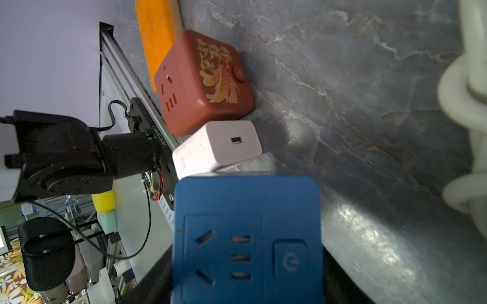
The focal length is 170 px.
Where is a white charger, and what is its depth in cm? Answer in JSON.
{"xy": [224, 144], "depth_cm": 12.2}
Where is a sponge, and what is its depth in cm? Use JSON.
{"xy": [104, 200], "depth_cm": 50.8}
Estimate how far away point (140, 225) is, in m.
0.41
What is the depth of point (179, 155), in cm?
14.0
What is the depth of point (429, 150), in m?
0.09
